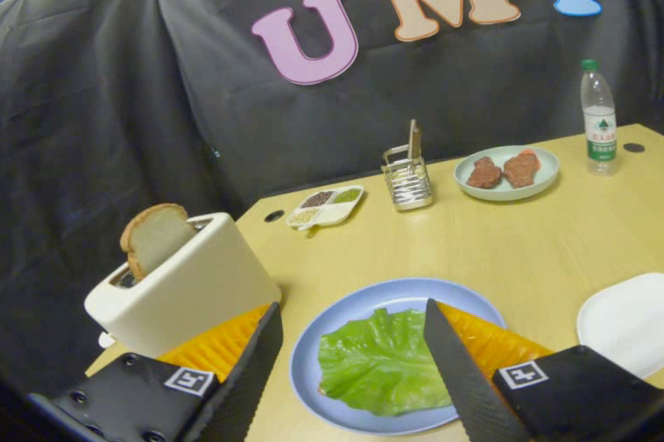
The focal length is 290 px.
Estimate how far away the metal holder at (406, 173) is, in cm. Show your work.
Actual size ≈ 8.0 cm
Edge pixels: (382, 170), (424, 162)
Size in the image = sqrt((424 - 382)^2 + (170 - 162)^2) = 43 px
Depth = focal length * actual size / size in the image = 290 * 8.0 / 43 = 54.0 cm
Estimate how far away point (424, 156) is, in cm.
81.6
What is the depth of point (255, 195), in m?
1.002
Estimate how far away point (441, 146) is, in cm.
79.0
